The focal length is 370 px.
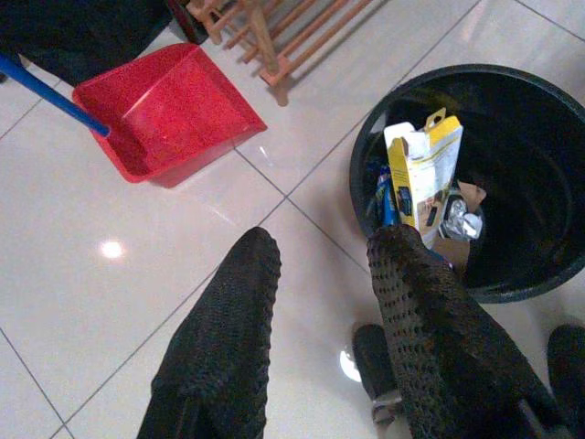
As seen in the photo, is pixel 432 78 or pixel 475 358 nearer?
pixel 475 358

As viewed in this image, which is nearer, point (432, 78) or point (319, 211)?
point (432, 78)

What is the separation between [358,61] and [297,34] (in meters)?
0.128

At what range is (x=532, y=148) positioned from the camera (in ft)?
1.465

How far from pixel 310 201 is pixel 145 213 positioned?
1.019 ft

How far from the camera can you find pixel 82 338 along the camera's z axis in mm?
668

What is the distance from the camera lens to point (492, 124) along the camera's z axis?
0.466 metres

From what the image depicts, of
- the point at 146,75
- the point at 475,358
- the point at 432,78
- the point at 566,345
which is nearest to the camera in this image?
the point at 475,358

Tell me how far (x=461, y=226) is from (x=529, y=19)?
437 mm

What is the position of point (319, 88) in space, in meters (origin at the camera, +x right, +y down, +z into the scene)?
(0.049, -0.252, 0.718)

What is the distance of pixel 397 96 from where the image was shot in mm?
421

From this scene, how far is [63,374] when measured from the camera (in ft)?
2.169

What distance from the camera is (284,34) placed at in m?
0.694

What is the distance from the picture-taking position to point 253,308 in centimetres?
6.9

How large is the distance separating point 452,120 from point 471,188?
0.181 m

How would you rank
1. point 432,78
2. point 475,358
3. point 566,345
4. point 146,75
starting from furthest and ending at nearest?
point 146,75 > point 566,345 > point 432,78 > point 475,358

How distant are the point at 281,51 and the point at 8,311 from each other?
70.2 cm

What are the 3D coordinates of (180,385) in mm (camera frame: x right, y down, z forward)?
(-17, 26, 56)

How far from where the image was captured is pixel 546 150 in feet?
1.409

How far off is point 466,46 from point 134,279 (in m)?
0.760

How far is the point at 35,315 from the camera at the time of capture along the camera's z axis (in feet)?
2.263

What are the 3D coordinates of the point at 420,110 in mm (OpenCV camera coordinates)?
(158, -134, 459)

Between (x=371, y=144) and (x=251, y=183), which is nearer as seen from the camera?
(x=371, y=144)
